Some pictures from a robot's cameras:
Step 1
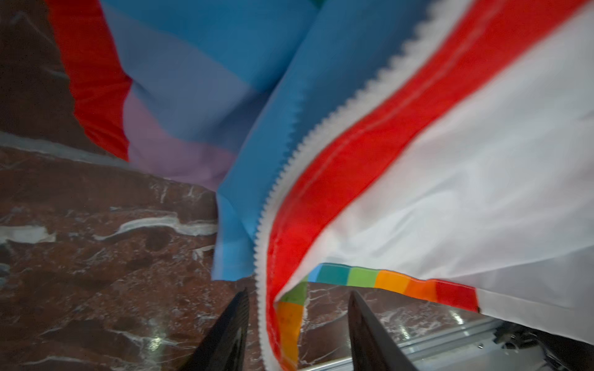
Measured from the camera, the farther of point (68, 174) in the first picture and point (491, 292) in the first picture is point (491, 292) in the first picture.
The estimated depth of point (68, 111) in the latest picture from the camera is 9.3 cm.
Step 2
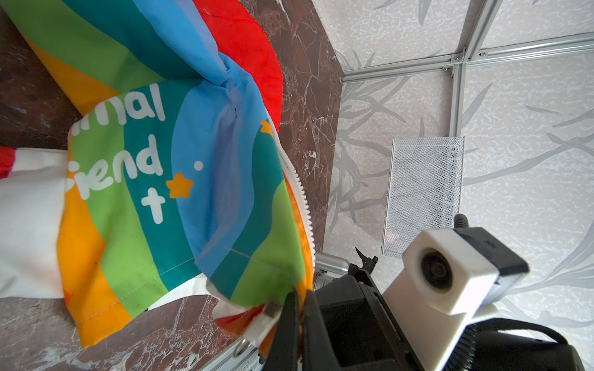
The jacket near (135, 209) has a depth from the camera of 17.9 cm.
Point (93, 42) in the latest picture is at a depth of 15.3 cm.
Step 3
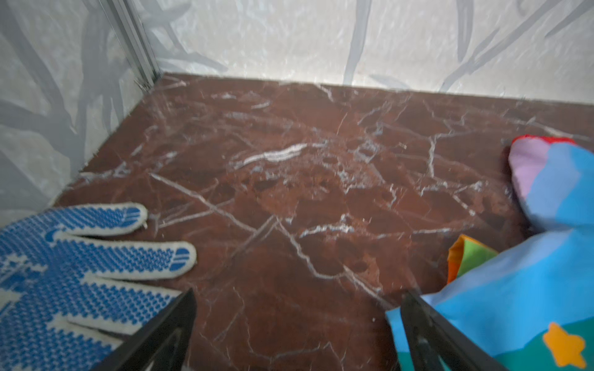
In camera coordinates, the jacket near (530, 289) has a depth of 14.2 cm.
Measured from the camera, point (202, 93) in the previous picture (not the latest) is 21.1 cm away.
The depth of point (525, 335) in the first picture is 38.6 cm.
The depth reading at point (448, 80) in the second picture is 68.7 cm.
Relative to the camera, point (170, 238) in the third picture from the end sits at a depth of 13.4 cm.
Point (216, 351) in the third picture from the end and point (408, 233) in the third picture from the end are 16.8 cm apart.
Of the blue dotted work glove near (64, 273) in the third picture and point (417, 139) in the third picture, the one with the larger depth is point (417, 139) in the third picture.
